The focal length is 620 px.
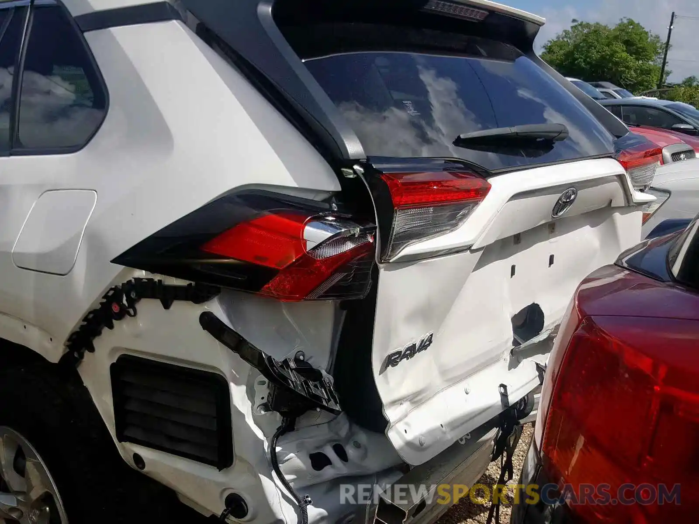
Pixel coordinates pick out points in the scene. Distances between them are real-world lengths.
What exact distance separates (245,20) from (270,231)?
0.60 m

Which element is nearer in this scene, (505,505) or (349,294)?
(349,294)

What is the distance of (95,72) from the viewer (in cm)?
186

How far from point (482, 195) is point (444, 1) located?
2.44 feet

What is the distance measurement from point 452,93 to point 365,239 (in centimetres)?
74

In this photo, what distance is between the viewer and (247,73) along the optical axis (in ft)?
5.32

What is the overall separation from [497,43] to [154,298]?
1.70 metres

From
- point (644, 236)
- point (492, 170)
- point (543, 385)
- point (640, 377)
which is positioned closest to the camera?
point (640, 377)

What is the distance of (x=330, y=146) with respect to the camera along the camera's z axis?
5.05ft

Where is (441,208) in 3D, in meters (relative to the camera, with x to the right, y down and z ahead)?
(0.24, -0.14, 1.63)

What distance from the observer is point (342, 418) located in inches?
66.6

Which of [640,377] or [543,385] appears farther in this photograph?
[543,385]

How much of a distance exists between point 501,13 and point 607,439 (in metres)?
1.78

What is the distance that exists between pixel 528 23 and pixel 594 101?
0.61m

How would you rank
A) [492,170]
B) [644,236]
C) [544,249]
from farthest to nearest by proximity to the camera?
[644,236] > [544,249] > [492,170]

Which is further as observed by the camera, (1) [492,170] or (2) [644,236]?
(2) [644,236]

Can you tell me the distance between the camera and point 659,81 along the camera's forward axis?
147 feet

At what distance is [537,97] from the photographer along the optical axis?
7.79 feet

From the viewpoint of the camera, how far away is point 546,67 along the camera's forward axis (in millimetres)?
2738

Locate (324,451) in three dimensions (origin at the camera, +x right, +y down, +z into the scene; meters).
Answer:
(-0.07, 0.50, 1.65)

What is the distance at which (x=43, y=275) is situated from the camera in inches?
73.1

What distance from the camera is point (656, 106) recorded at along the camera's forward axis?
34.5ft

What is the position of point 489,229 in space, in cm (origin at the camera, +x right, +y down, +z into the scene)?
(39, -9, 174)
